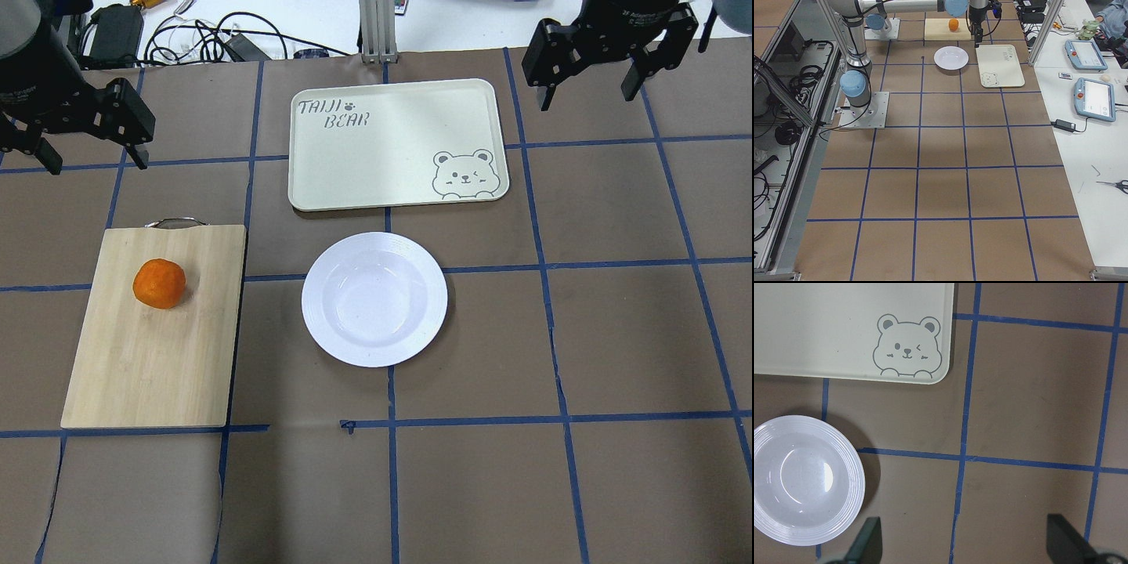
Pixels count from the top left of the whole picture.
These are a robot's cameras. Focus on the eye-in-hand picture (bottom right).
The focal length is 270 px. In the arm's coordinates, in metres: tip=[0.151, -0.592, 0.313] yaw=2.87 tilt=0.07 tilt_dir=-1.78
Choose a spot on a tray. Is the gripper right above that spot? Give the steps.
Tray: at (841, 324)
Spot straight below the gripper: (950, 450)
Error right in the image: about -0.176 m
Error up in the image: about 0.215 m
Image right, in the arm's axes = (cos(yaw), sin(yaw)) = (cos(2.87), sin(2.87)) = (-0.963, 0.268)
Image up, in the arm's axes = (-sin(yaw), cos(yaw)) = (-0.268, -0.963)
Move = error right * image right + error up * image up = -0.176 * (-0.963, 0.268) + 0.215 * (-0.268, -0.963) = (0.112, -0.254) m
Goal = tip + move = (0.151, -0.592) + (0.112, -0.254) = (0.263, -0.846) m
Distance to move = sqrt(0.112^2 + (-0.254)^2) = 0.278 m
Lined up (within 0.02 m)? 0.278 >= 0.02, so no
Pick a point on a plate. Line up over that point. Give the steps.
Plate: at (807, 488)
Spot straight below the gripper: (950, 450)
Error right in the image: about -0.253 m
Error up in the image: about -0.062 m
Image right, in the arm's axes = (cos(yaw), sin(yaw)) = (cos(2.87), sin(2.87)) = (-0.963, 0.268)
Image up, in the arm's axes = (-sin(yaw), cos(yaw)) = (-0.268, -0.963)
Move = error right * image right + error up * image up = -0.253 * (-0.963, 0.268) + (-0.062) * (-0.268, -0.963) = (0.260, -0.008) m
Goal = tip + move = (0.151, -0.592) + (0.260, -0.008) = (0.411, -0.600) m
Distance to move = sqrt(0.260^2 + (-0.008)^2) = 0.260 m
Lined up to begin with (within 0.02 m)? 0.260 >= 0.02, so no
